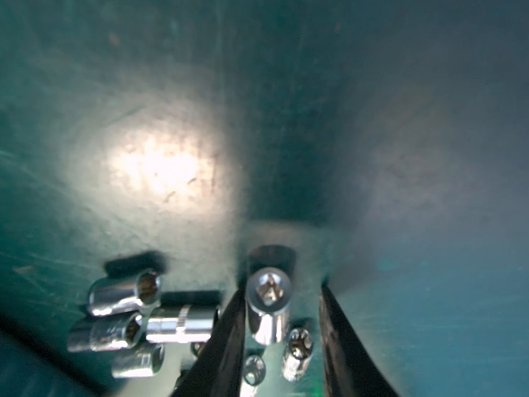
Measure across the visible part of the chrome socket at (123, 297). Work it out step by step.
Actual span ≈ 1.1 cm
Opposite edges: (121, 278), (126, 311)
Apparent span = √((126 - 121)² + (311 - 278)²) = 33 px
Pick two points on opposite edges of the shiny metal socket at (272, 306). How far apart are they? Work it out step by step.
Actual span ≈ 1.4 cm
Opposite edges: (247, 303), (289, 309)
Apparent span = √((289 - 247)² + (309 - 303)²) = 42 px
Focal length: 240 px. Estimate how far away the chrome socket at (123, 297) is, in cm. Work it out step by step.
Distance = focal length · actual span / apparent span = 240 · 1.1 / 33 = 8.0 cm
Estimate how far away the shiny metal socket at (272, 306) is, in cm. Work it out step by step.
Distance = focal length · actual span / apparent span = 240 · 1.4 / 42 = 8.0 cm
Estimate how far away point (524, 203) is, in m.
0.07
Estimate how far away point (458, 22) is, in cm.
4.4
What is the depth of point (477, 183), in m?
0.07
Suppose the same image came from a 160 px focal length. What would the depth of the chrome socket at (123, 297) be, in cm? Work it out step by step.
Distance = focal length · actual span / apparent span = 160 · 1.1 / 33 = 5.3 cm
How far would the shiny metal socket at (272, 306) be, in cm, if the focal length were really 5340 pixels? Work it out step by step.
Distance = focal length · actual span / apparent span = 5340 · 1.4 / 42 = 178.0 cm
